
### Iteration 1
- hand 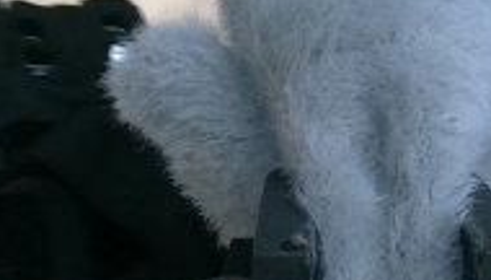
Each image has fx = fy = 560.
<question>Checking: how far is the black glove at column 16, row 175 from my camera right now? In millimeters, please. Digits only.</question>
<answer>205</answer>
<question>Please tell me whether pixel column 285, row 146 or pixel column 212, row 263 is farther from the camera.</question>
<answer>pixel column 212, row 263</answer>
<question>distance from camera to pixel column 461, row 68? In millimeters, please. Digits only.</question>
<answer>97</answer>

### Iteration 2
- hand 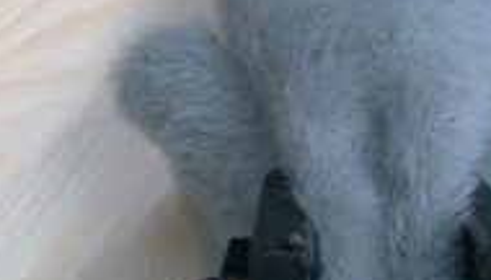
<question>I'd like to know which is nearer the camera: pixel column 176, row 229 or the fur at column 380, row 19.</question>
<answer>fur at column 380, row 19</answer>
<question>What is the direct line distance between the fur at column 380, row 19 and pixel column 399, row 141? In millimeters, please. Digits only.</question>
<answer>23</answer>
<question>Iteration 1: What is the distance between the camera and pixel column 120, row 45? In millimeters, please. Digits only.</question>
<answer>251</answer>
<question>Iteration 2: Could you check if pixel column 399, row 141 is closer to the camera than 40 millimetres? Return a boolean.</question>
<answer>false</answer>

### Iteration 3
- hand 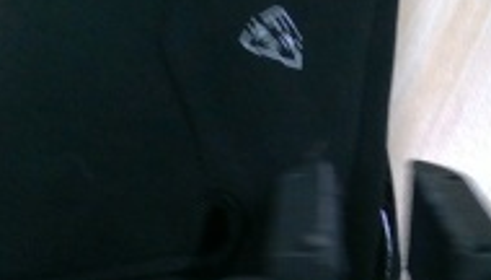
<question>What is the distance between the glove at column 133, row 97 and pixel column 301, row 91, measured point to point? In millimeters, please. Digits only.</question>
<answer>41</answer>
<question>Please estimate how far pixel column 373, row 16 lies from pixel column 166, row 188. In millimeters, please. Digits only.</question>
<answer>79</answer>
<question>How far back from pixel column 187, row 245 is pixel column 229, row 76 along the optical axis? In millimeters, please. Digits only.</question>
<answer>21</answer>
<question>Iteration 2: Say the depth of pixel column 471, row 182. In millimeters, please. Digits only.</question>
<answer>90</answer>
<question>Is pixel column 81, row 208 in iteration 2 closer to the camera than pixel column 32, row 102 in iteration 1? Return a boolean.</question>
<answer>true</answer>
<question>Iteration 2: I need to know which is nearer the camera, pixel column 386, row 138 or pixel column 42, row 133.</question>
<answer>pixel column 386, row 138</answer>
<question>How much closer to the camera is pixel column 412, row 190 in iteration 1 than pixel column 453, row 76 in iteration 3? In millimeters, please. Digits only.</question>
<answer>73</answer>
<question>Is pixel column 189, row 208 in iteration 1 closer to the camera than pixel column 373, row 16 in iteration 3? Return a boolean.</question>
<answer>false</answer>
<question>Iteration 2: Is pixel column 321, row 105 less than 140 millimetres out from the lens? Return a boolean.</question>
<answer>true</answer>
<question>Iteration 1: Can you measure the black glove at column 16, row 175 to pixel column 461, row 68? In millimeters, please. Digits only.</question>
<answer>161</answer>
